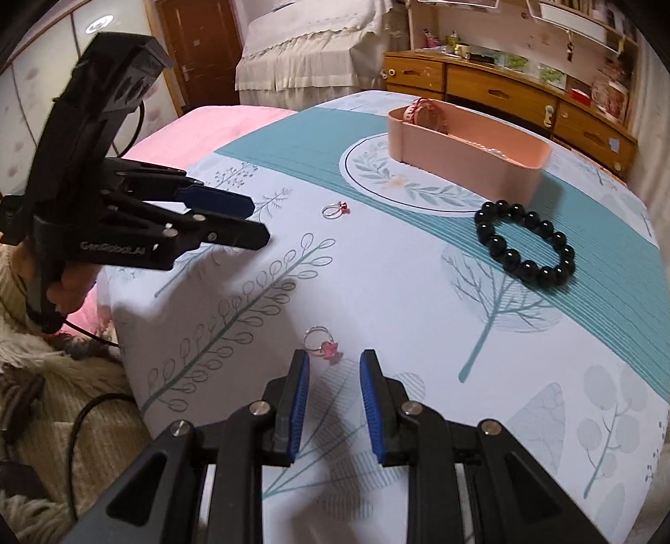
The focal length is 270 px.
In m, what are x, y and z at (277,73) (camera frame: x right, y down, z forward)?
(-0.398, -1.403, 1.455)

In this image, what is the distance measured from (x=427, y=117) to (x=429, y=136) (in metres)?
0.084

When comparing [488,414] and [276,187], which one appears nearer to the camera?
[488,414]

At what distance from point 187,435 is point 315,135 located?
0.390 m

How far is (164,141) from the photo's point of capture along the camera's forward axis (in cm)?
109.3

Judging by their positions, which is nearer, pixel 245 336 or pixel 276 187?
pixel 245 336

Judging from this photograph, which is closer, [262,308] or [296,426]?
[296,426]

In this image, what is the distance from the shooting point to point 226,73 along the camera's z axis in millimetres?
2384

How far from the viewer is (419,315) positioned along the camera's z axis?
0.494ft

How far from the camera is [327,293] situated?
170 millimetres

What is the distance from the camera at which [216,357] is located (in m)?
0.148

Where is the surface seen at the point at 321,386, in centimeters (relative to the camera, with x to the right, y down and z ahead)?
(-0.7, 6.0, 13.1)

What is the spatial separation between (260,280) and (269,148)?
0.251 m

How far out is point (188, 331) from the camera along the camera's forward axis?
0.535ft

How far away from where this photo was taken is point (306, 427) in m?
0.117

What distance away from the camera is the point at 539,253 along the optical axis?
16.9cm

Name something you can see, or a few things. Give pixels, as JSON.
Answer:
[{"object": "pink-stoned ring", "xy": [322, 343]}]

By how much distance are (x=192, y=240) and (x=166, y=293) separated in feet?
0.327
